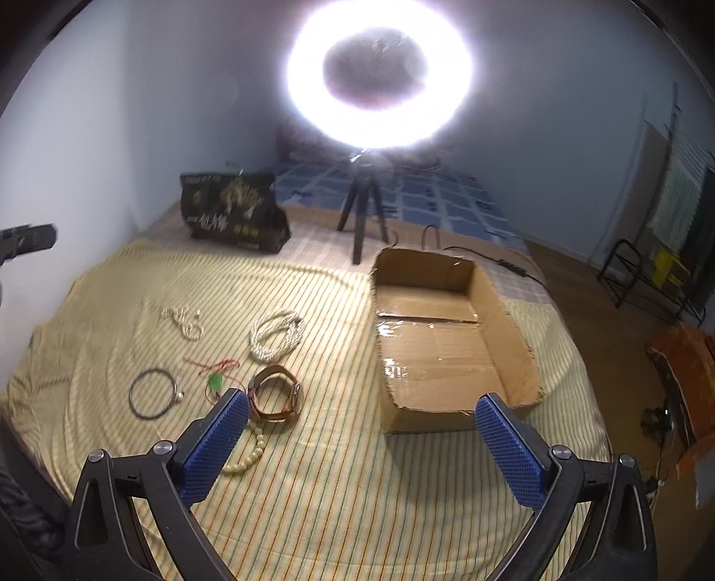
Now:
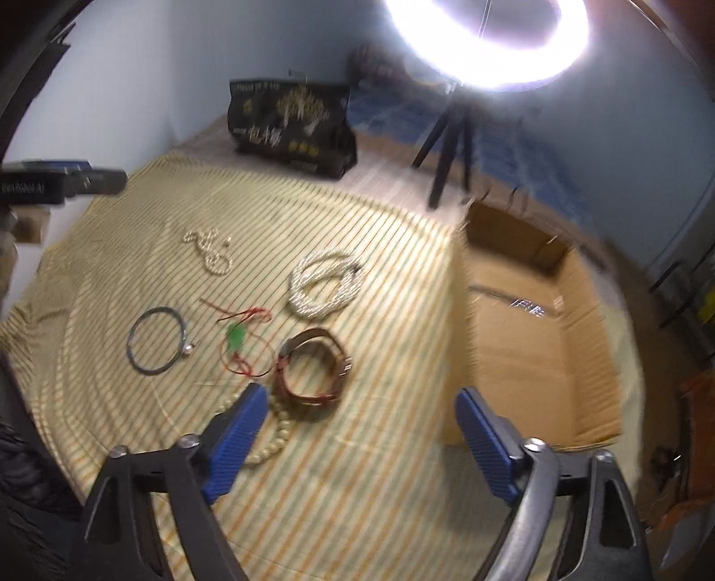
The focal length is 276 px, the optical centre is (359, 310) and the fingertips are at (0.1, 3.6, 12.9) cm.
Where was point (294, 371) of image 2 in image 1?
[262, 399]
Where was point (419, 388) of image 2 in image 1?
[358, 398]
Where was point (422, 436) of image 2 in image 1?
[367, 431]
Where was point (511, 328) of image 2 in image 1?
[430, 341]
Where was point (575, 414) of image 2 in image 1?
[506, 394]
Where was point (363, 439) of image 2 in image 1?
[320, 440]
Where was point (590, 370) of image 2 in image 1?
[508, 357]
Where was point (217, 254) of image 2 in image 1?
[191, 324]
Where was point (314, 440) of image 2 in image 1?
[284, 446]
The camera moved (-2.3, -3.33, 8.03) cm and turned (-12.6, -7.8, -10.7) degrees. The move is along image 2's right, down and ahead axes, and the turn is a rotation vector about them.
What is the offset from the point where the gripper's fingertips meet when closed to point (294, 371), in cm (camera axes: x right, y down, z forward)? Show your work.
Match in image 1: (262, 399)
Lens distortion: too large to triangulate
Estimated depth ≈ 21.5 cm
Right of the camera ≈ -5.3 cm
Down from the camera ≈ 4.9 cm
Offset = (right, down, depth) - fingertips = (-5.3, 4.9, 21.5) - (0.1, 3.6, 12.9) = (-5.4, 1.3, 8.6) cm
Would the fingertips close on that exact spot? no
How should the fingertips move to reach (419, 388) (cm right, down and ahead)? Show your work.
Match in image 1: (358, 398)
Lens distortion: small
Without the rotation = (358, 398) rotated by (12.6, 7.8, 10.7) degrees = (385, 337)
Parallax in y = 337 - 388 = -51 px
Pixels from centre = 337 - 310 = 27 px
Depth = (focal length * move down - pixels from centre * move ahead) / parallax = (276 * (-3.33) - 27 * 8.03) / (-51) = (-919.08 - 216.81) / (-51) = -1135.89 / (-51) = 22.3 cm
Right of the camera ≈ 5.1 cm
Down from the camera ≈ 6.6 cm
Offset = (right, down, depth) - fingertips = (5.1, 6.6, 22.3) - (0.1, 3.6, 12.9) = (5.0, 3.0, 9.4) cm
Would the fingertips close on that exact spot? no
